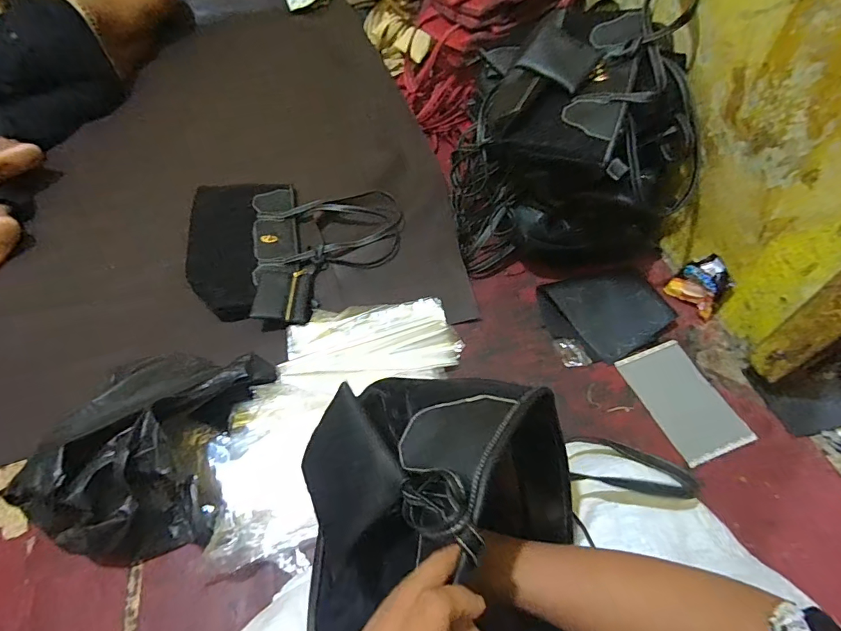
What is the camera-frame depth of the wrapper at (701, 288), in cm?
83.9
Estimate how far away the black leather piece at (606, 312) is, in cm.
82.7
